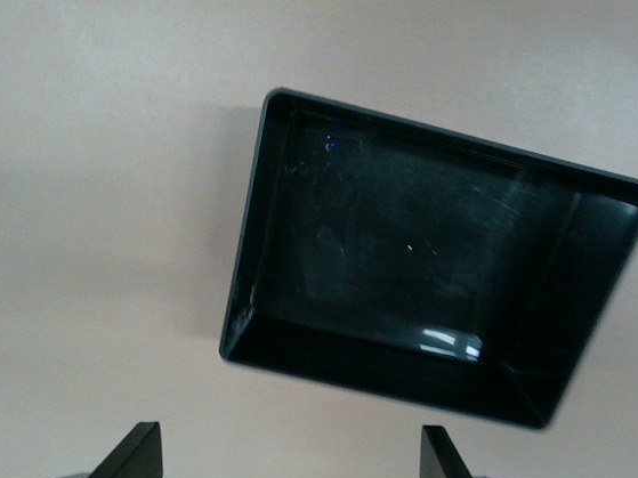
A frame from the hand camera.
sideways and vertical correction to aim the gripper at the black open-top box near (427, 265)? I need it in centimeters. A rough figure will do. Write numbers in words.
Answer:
Right by twelve centimetres, up by three centimetres
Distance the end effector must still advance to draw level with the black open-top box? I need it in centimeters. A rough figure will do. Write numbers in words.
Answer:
Thirty-two centimetres
